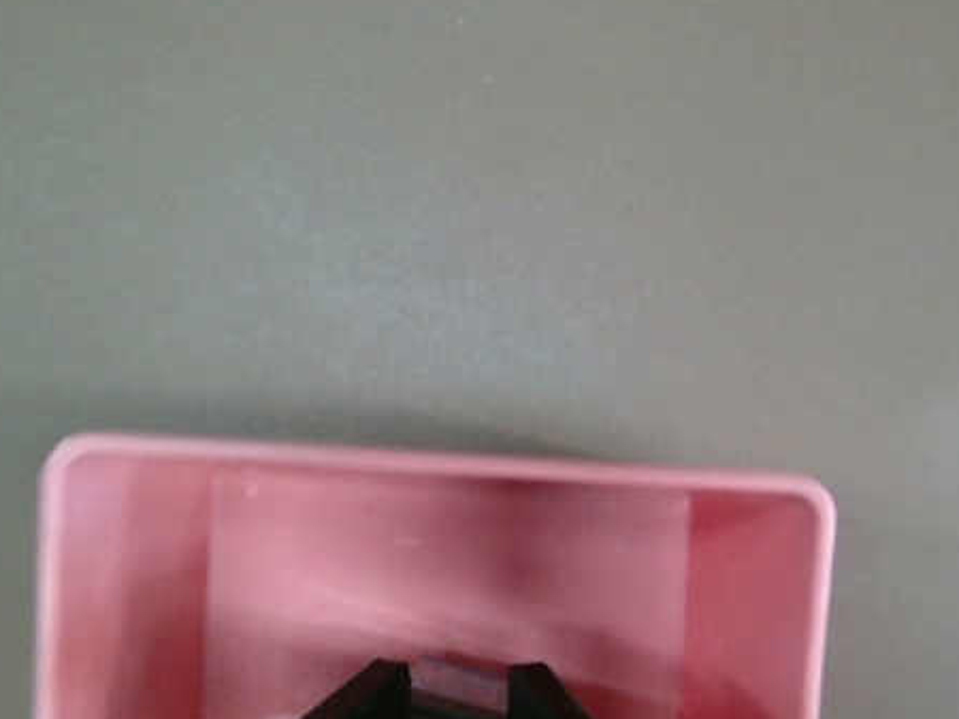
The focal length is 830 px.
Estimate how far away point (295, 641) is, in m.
0.217
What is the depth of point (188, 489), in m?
0.200
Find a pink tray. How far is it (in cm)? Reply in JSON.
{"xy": [222, 579], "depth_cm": 21.6}
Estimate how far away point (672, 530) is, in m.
0.222
